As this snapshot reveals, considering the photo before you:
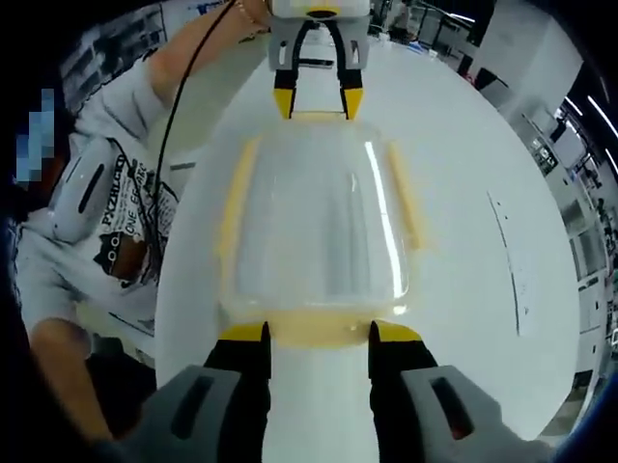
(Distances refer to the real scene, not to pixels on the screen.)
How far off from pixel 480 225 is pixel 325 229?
0.294 meters

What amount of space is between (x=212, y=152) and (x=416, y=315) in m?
0.399

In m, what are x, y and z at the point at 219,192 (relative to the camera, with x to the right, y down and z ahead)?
(-0.144, -0.061, 0.268)

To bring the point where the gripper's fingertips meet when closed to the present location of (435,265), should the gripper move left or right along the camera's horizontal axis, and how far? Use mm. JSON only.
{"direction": "right", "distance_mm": 150}

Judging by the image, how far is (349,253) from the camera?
0.674 ft

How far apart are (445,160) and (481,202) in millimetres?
113

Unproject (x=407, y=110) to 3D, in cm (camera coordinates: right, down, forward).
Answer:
(22.6, -31.7, 41.6)

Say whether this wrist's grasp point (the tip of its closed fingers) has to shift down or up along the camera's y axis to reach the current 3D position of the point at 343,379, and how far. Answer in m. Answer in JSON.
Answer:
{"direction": "down", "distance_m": 0.105}

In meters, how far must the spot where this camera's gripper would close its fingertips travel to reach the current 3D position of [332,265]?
0.076

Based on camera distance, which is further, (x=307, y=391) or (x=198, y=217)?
(x=198, y=217)

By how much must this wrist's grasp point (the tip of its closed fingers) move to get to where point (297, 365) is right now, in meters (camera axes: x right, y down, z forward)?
(-0.034, 0.086, 0.061)

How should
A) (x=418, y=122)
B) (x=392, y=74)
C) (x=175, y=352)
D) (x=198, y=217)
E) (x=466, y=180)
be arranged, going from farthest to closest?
(x=392, y=74) → (x=418, y=122) → (x=466, y=180) → (x=198, y=217) → (x=175, y=352)

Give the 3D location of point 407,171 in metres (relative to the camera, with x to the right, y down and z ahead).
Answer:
(0.150, -0.109, 0.316)

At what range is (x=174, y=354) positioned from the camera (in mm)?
173

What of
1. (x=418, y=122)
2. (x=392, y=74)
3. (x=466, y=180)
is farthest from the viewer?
(x=392, y=74)

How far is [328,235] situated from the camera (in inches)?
8.28

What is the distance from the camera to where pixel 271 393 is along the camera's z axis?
6.74 inches

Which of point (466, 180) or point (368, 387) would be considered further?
point (466, 180)

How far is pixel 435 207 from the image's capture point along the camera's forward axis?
0.950 ft

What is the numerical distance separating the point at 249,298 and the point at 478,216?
15.32 inches

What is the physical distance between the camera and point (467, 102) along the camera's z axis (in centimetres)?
55.5

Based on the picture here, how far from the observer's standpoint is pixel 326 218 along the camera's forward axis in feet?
0.712

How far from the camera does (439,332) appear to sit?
210mm

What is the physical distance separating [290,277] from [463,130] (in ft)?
1.974

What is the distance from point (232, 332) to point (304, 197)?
0.167 meters

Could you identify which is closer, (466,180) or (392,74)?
(466,180)

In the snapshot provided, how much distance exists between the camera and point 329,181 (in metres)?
0.234
